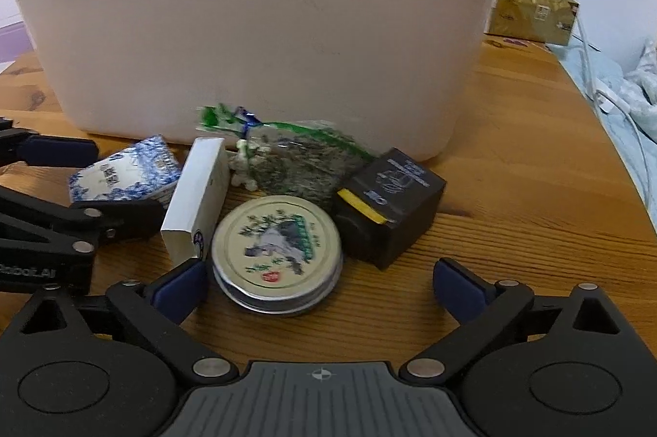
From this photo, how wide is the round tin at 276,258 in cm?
5.3
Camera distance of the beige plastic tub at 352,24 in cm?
13.5
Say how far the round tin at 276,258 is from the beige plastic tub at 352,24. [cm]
9.8
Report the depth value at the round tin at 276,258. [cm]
14.0
